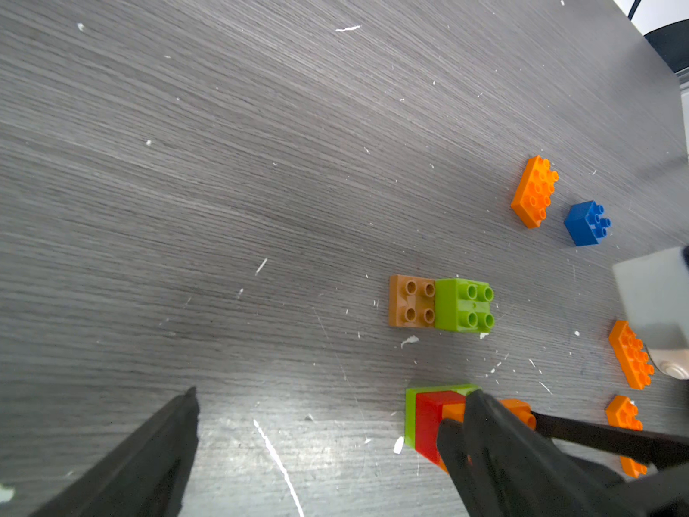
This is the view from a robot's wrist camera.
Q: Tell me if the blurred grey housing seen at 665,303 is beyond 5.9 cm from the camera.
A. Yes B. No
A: A.
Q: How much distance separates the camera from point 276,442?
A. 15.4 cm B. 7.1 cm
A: A.
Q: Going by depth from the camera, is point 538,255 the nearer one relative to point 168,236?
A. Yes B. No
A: B.
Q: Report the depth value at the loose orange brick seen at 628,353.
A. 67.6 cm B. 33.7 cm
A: B.
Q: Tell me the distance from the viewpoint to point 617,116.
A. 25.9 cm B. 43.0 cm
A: B.
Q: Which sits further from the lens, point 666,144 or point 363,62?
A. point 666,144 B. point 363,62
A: A.
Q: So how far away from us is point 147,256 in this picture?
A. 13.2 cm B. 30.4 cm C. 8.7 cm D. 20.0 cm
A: A.
